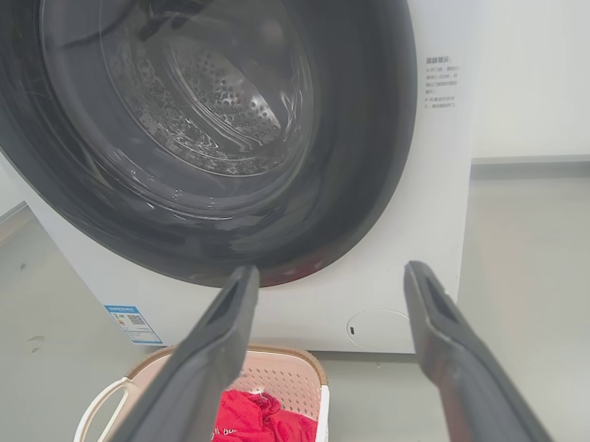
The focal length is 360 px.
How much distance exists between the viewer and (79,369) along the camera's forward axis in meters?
0.64

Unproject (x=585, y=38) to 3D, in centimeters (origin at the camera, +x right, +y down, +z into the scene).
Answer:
(57.3, -36.4, 66.8)

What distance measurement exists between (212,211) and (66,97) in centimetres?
19.6

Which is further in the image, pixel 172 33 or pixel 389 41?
pixel 172 33

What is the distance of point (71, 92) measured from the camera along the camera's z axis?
1.374 ft

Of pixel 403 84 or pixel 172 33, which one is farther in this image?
pixel 172 33

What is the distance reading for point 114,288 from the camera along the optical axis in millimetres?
556

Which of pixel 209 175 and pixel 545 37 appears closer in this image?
pixel 209 175

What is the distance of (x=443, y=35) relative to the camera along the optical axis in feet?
0.95

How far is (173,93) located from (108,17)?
9.5cm

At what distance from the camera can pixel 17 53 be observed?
36.8 centimetres

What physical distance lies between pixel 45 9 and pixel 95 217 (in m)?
0.21

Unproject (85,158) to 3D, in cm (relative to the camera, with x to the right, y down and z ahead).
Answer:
(-23.8, -7.1, 43.0)

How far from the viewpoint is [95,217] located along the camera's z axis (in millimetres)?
440

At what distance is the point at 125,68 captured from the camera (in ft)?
1.39

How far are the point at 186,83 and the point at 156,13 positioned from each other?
2.96 inches

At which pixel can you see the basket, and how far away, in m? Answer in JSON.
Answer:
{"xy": [283, 374], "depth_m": 0.506}

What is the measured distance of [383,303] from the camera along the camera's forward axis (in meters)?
0.52
